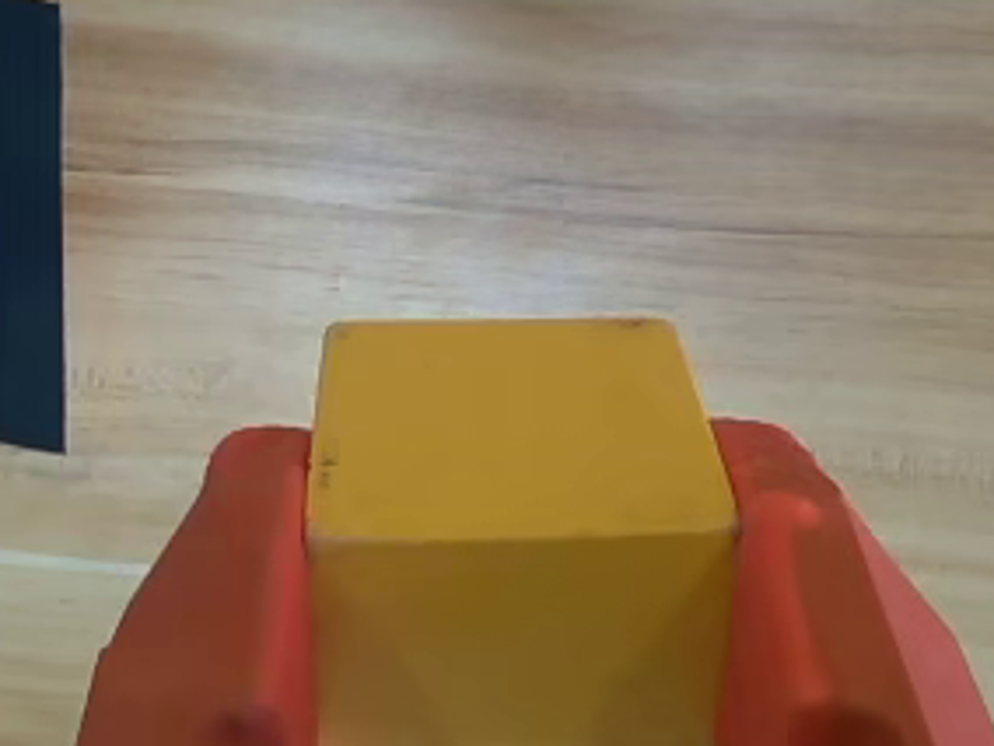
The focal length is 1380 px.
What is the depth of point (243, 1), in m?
0.278
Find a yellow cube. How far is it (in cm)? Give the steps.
Position in the image: (526, 523)
Edge pixels: (313, 565), (733, 565)
Apparent size = 733 - 313 = 420 px
Actual size ≈ 3.9 cm
Depth = focal length × actual size / apparent size = 1380 × 3.9 / 420 = 12.8 cm
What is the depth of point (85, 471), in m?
0.321
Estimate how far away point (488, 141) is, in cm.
28.7
